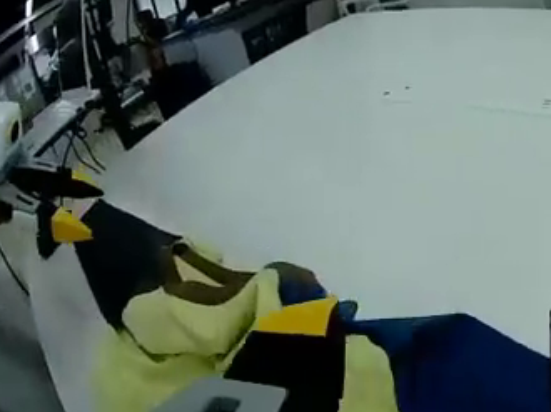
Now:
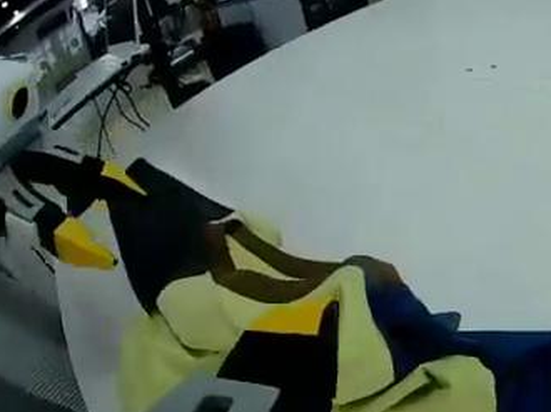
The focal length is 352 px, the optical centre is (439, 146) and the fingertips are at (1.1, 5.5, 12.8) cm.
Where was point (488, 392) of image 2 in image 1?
[385, 370]
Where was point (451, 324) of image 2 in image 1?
[349, 311]
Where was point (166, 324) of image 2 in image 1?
[130, 336]
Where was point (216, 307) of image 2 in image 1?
[169, 315]
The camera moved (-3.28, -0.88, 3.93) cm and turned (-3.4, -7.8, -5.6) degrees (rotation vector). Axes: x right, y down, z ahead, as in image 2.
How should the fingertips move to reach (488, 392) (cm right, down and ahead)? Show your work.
In image 1: (385, 370)
Lens distortion: too large to triangulate
Depth by eye ≈ 14.5 cm
Right of the camera ≈ 2.5 cm
Down from the camera ≈ 12.4 cm
Offset = (right, down, depth) − fingertips = (2.5, 12.4, 14.5) − (1.1, 5.5, 12.8) = (1.4, 6.9, 1.7) cm
Between the fingers? no
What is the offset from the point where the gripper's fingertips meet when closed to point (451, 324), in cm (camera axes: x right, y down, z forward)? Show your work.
In image 1: (349, 311)
Lens distortion: too large to triangulate
Depth by eye ≈ 16.3 cm
Right of the camera ≈ 0.6 cm
Down from the camera ≈ 9.1 cm
Offset = (right, down, depth) − fingertips = (0.6, 9.1, 16.3) − (1.1, 5.5, 12.8) = (-0.5, 3.6, 3.5) cm
Between the fingers? no
